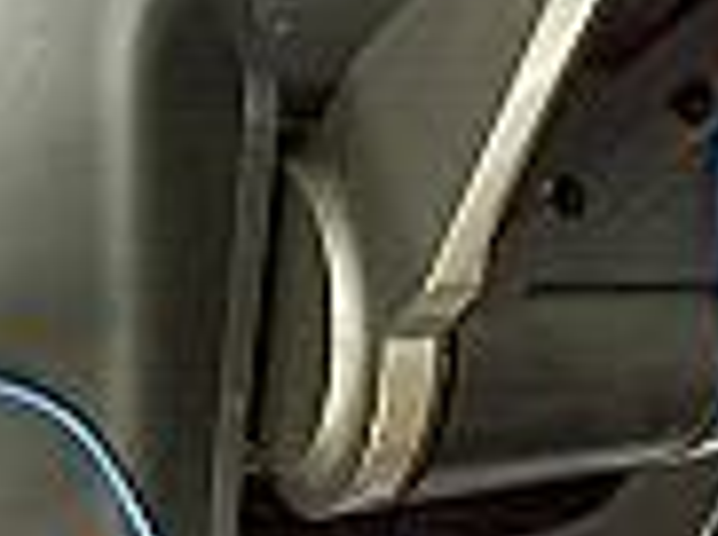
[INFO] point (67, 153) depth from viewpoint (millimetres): 226
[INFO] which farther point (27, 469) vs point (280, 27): point (280, 27)
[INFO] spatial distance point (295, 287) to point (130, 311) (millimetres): 67
